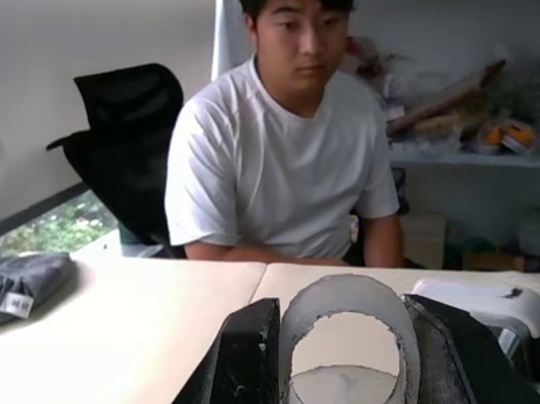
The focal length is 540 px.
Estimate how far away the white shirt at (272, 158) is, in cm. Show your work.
Physical span ≈ 41.2 cm
Edges: (171, 149), (389, 170)
Apparent span = √((389 - 171)² + (170 - 149)²) = 219 px
Depth = focal length · physical span / apparent span = 540 · 41.2 / 219 = 101.6 cm
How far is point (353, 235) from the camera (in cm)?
110.3
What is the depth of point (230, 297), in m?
0.639
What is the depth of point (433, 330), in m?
0.083
